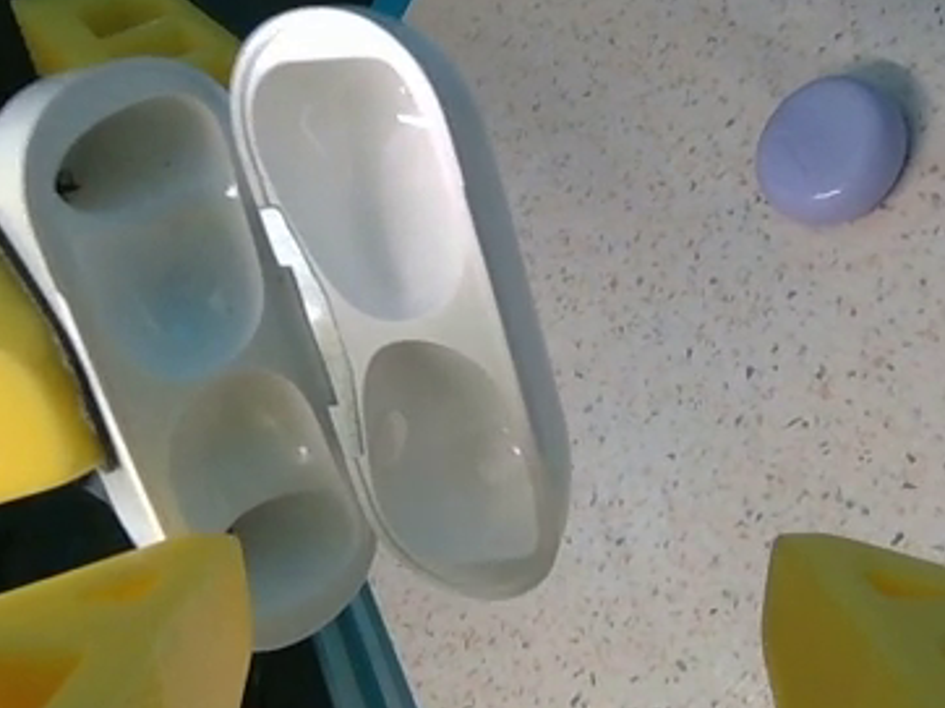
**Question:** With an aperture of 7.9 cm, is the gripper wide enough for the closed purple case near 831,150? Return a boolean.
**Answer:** True

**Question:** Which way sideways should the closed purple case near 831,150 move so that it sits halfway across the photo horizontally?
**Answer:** Left

